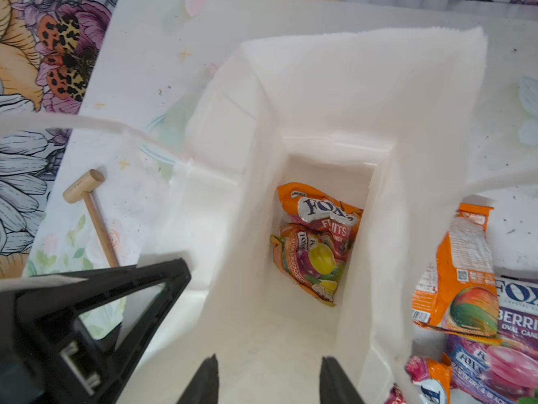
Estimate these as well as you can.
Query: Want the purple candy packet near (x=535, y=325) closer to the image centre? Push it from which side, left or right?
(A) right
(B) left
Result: A
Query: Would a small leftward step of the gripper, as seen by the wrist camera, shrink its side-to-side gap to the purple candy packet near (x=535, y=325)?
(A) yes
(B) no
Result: B
